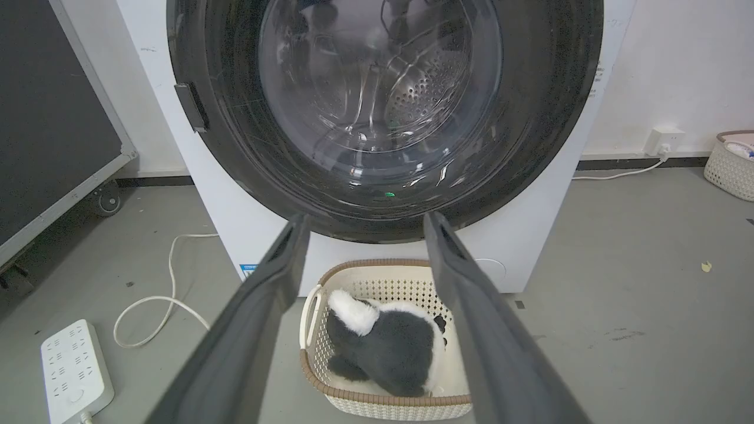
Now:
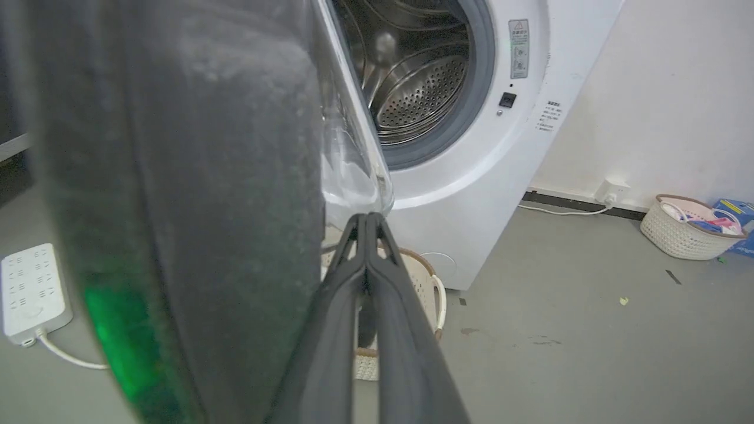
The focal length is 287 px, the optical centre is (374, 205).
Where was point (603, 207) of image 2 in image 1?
[657, 160]
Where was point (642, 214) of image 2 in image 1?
[704, 159]
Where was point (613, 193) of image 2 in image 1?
[666, 143]
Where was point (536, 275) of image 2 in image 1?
[598, 256]
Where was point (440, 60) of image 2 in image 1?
[439, 42]
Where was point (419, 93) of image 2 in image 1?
[423, 82]
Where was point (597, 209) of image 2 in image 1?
[650, 164]
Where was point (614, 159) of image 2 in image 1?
[659, 105]
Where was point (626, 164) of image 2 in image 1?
[674, 107]
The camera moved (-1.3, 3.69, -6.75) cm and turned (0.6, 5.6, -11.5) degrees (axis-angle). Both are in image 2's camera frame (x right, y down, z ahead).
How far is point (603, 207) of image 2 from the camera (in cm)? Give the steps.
Same point in image 1: (657, 160)
Lens distortion: too large to triangulate
Depth ~ 113.7 cm
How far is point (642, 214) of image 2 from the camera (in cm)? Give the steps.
Same point in image 1: (704, 159)
Lens distortion: too large to triangulate
Depth ~ 116.7 cm
